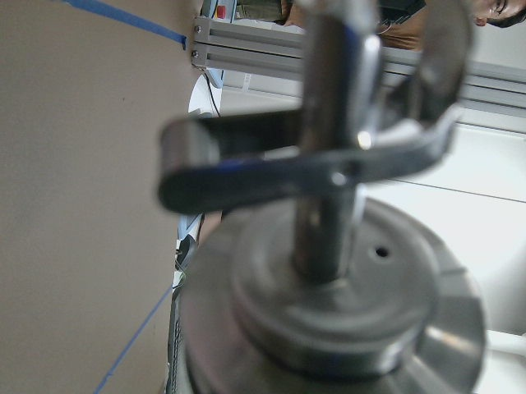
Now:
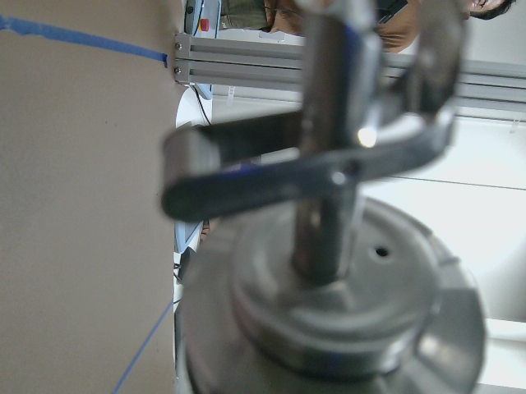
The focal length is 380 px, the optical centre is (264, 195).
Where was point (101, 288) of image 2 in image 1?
[106, 266]
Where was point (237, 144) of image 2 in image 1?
moved
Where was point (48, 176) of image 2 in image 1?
[64, 148]
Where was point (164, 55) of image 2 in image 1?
[183, 37]
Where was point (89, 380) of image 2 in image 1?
[88, 357]
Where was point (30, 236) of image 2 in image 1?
[43, 207]
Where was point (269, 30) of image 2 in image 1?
[283, 23]
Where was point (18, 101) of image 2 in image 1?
[41, 68]
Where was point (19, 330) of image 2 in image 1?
[25, 301]
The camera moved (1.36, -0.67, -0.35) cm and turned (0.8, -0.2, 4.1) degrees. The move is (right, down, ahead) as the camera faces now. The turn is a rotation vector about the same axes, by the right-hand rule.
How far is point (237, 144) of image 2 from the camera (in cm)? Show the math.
Match in image 1: it moved, so can't triangulate
Depth ≈ 11.2 cm
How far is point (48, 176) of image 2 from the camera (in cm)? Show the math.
Match in image 1: (64, 148)
Lens distortion: small
Corrected for the turn = (64, 148) rotated by (-0.8, 0.2, -4.1) degrees = (63, 168)
Parallax in x = 63 − 48 = 15 px
Pixels from centre = 63 − 264 = -201 px
Depth = (focal length × move right − pixels from centre × move ahead) ÷ parallax = (380 × 1.36 − (-201) × (-0.35)) ÷ 15 = (516.8 − 70.35) ÷ 15 = 446.45 ÷ 15 = 29.8 cm
